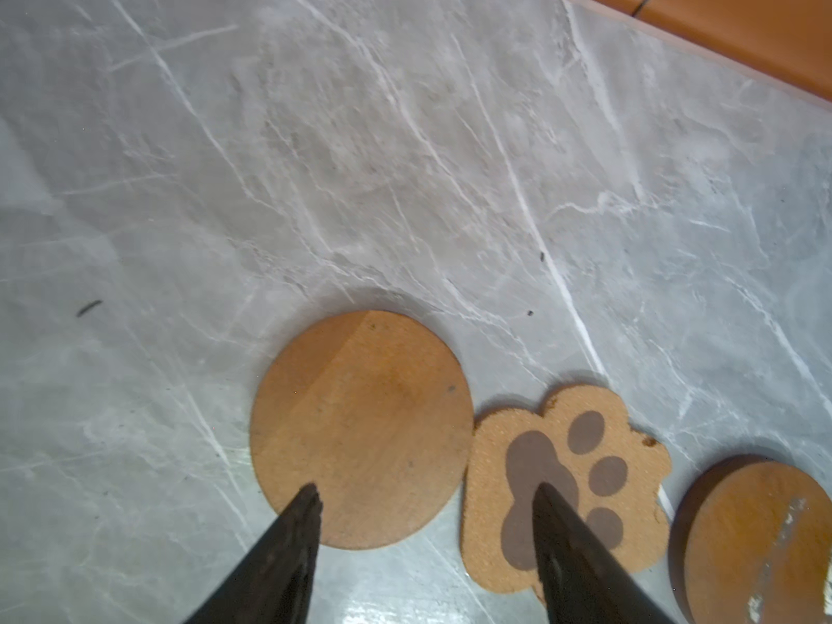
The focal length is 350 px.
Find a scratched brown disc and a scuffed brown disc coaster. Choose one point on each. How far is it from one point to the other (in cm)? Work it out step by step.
Scratched brown disc: at (757, 547), depth ~ 20.0 cm
Scuffed brown disc coaster: at (362, 406), depth ~ 17.3 cm
Gap across the image ~ 23.6 cm
Depth gap = 20.0 - 17.3 = 2.7 cm
Straight-line distance = sqrt(gap across the image**2 + depth gap**2) = sqrt(23.6**2 + 2.7**2) = 23.8 cm
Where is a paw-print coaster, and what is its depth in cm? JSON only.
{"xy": [577, 447], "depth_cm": 19.2}
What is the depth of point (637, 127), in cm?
21.3
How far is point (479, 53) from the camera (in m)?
0.200
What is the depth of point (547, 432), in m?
0.191
